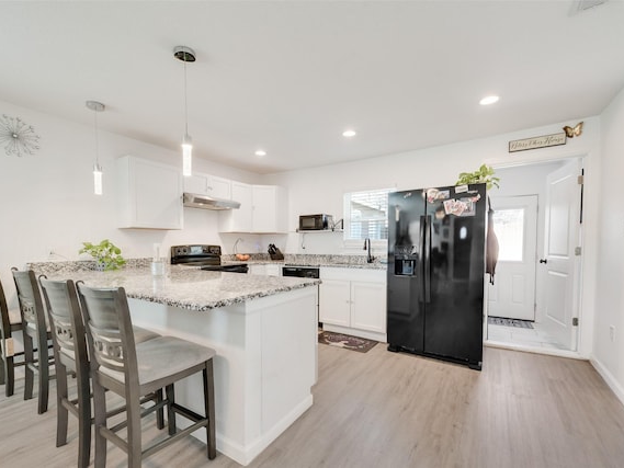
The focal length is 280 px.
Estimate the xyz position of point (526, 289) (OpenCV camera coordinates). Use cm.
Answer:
(328, 85, 434)

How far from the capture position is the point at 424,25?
159cm

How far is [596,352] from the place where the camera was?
272cm

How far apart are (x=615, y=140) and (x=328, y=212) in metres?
3.15

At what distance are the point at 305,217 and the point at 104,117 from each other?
2.65 metres

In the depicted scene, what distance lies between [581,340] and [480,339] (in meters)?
1.14

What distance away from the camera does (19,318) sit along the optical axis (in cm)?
225

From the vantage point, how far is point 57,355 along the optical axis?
5.56 ft

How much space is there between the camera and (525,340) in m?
3.49

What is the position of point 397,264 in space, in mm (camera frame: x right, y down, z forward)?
(951, 342, 3162)

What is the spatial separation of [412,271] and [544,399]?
1.42 metres

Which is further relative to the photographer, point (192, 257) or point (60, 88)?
point (192, 257)

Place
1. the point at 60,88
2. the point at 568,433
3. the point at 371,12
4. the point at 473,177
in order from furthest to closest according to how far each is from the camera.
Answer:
the point at 473,177 > the point at 60,88 > the point at 568,433 > the point at 371,12

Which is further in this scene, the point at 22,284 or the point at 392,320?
the point at 392,320

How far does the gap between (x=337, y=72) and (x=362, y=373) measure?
99.9 inches

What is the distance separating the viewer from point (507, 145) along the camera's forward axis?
319 centimetres

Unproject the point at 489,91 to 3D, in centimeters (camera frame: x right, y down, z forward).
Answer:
(143, -114, 228)

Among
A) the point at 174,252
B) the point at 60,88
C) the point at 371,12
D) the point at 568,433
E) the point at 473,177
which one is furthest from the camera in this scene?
the point at 174,252

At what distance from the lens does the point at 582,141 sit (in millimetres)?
2861

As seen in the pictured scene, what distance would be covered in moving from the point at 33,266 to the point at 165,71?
216cm

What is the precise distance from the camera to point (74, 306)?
4.56 ft

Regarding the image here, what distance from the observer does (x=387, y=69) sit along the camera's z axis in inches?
78.8
